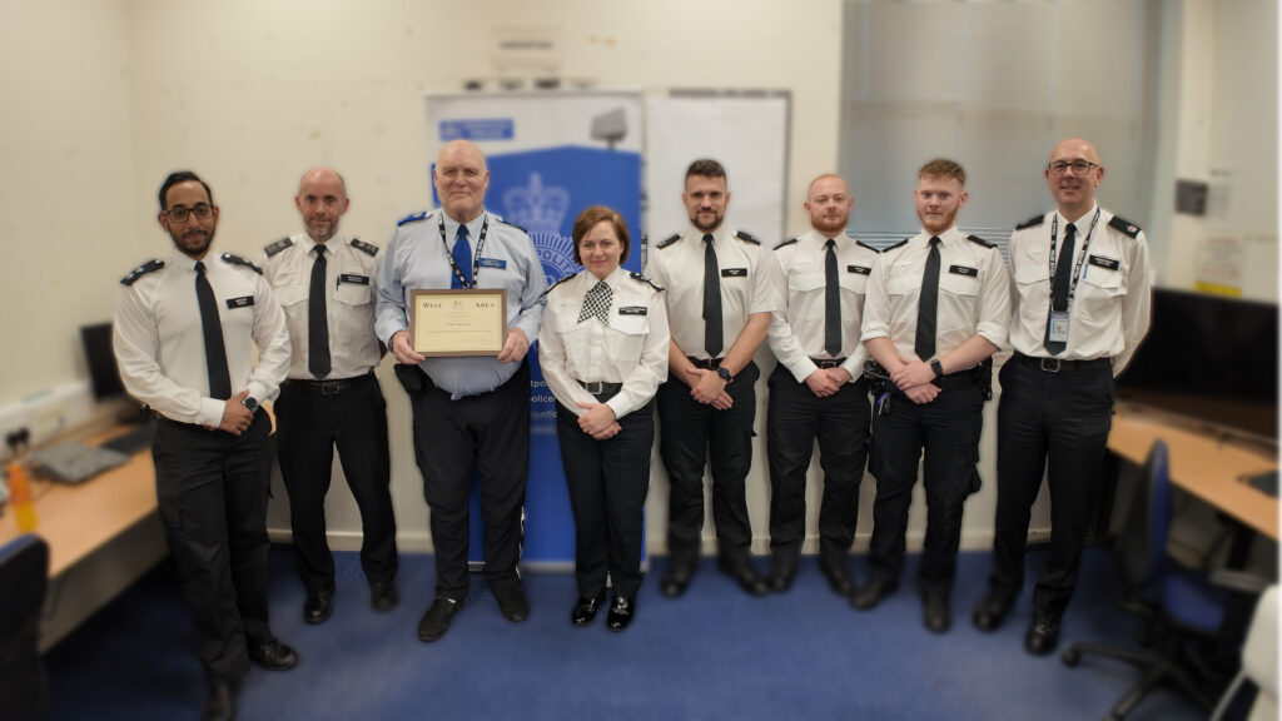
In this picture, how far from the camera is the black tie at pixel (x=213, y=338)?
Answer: I'd estimate 2.389 meters.
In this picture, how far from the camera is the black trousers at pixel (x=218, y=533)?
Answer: I'd estimate 2.481 meters.
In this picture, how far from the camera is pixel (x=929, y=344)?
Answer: I'd estimate 2.567 meters.
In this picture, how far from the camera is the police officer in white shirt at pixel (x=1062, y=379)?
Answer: I'd estimate 2.338 meters.
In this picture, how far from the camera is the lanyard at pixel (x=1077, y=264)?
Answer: I'd estimate 2.282 meters.
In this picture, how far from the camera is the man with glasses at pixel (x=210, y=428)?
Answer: I'd estimate 2.425 meters.
